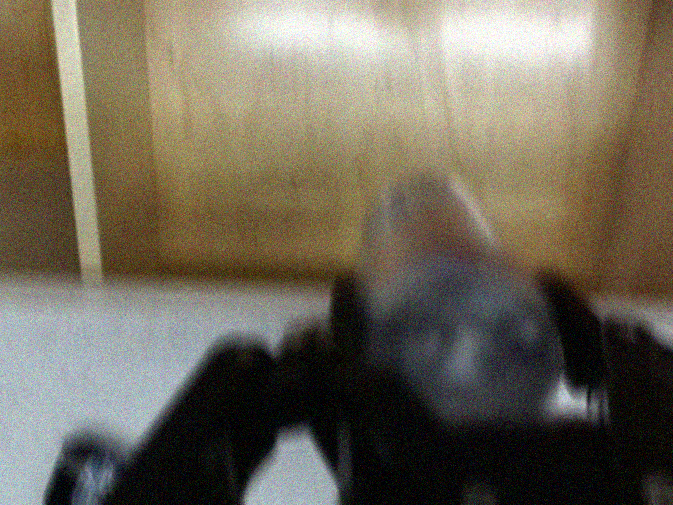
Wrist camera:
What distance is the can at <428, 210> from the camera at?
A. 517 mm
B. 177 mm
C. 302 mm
B. 177 mm

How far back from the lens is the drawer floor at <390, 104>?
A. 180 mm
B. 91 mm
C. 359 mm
C. 359 mm

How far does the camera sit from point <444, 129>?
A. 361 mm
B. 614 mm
A. 361 mm

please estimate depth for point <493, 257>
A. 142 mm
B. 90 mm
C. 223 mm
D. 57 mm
A. 142 mm

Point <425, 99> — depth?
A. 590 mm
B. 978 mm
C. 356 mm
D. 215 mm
C. 356 mm

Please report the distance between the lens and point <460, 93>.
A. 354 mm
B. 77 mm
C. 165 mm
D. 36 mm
A. 354 mm

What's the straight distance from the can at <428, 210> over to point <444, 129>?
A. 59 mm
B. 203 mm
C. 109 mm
B. 203 mm

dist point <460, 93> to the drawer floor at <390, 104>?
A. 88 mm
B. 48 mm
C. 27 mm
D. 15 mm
B. 48 mm

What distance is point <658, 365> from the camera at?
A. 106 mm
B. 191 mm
A. 106 mm

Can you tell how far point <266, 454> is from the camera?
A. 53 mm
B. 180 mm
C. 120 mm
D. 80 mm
C. 120 mm

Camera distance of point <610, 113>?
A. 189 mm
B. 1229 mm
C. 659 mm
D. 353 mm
D. 353 mm

